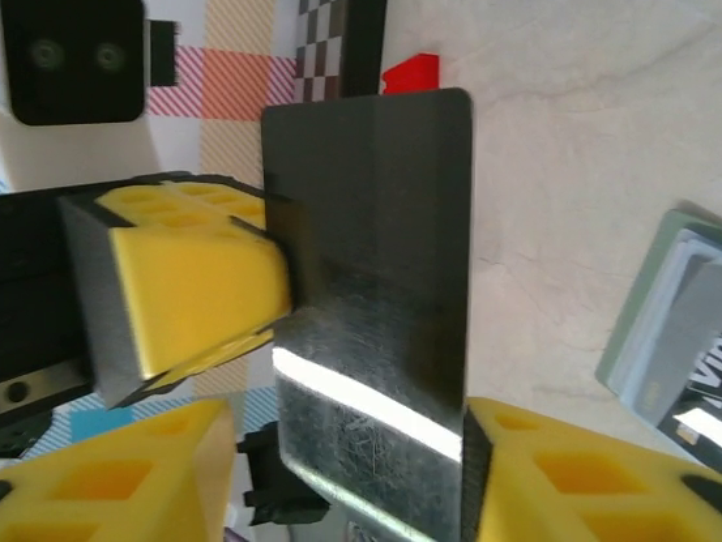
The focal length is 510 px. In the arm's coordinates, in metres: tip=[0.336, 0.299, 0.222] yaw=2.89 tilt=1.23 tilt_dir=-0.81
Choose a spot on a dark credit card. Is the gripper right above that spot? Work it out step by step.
Dark credit card: pixel (704, 365)
Spot straight below the gripper: (370, 419)
Offset right in the image ≈ -0.063 m, after correcting for the viewing angle (in raw pixels, the point is right of the landing spot)
Offset up in the image ≈ -0.017 m, after correcting for the viewing angle (in raw pixels, the point is above the landing spot)
Image right, in the arm's axes = (cos(yaw), sin(yaw)) = (cos(2.89), sin(2.89)) = (-0.969, 0.249)
Image up, in the arm's axes = (-sin(yaw), cos(yaw)) = (-0.249, -0.969)
Move = offset right × image right + offset up × image up = -0.063 × (-0.969, 0.249) + (-0.017) × (-0.249, -0.969) = (0.065, 0.001) m
New position = tip + move = (0.336, 0.299) + (0.065, 0.001) = (0.401, 0.300) m
Distance to move = √(0.065² + 0.001²) = 0.065 m
Lined up (within 0.02 m)? 0.065 ≥ 0.02, so no
